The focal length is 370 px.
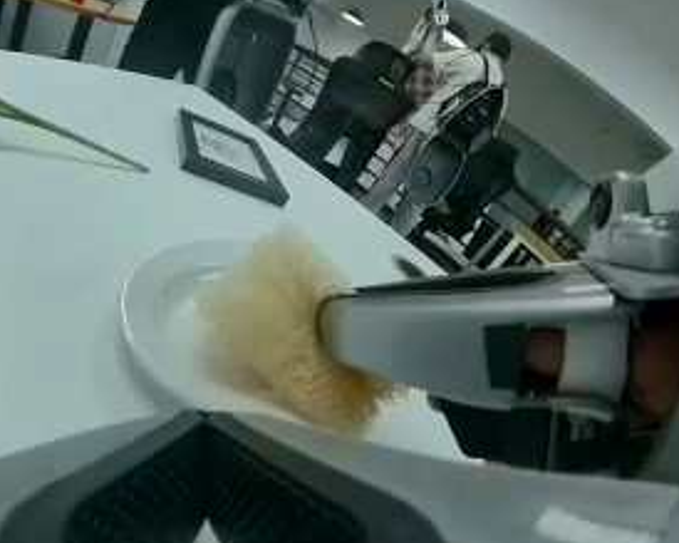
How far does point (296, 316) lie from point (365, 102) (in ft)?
6.08

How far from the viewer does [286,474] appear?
0.08 meters

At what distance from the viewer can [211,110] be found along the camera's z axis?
514 mm

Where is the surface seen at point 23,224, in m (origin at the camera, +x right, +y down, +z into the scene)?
(-0.153, -0.021, 0.139)

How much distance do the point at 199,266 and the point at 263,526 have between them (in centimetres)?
14.3

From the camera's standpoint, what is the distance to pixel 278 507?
78 millimetres

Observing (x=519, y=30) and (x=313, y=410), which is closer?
(x=313, y=410)

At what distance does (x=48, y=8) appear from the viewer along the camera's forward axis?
130.5 centimetres

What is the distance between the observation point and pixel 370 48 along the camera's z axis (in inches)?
66.08

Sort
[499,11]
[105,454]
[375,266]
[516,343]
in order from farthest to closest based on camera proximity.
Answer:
[499,11], [375,266], [516,343], [105,454]

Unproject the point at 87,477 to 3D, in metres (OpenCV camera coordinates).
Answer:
(-0.045, 0.042, 0.058)

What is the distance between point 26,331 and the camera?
0.355 ft

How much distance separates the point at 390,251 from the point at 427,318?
34.9 cm

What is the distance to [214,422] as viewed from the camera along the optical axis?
99 millimetres

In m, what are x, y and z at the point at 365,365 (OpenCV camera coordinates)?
(0.010, 0.034, 0.140)

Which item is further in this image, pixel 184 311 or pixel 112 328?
pixel 184 311

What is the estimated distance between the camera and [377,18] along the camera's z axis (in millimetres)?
3729

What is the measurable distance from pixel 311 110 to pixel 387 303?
190.3 centimetres

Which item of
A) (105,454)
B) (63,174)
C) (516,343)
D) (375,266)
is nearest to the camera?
(105,454)

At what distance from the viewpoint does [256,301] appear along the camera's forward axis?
0.14m

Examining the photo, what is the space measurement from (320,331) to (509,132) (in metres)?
4.37

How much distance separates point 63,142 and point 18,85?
112 mm

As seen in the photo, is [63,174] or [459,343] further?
[63,174]
